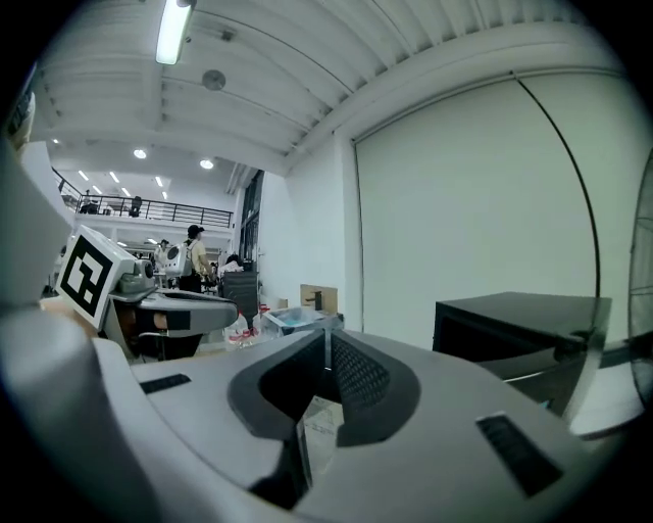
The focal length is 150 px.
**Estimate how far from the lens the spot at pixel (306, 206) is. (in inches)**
69.8

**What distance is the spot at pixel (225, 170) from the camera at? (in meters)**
4.399

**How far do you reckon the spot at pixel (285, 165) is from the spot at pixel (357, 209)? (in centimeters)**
161.7

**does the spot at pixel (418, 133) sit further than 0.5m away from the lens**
Yep.

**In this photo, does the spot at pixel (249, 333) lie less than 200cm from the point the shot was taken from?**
Yep.

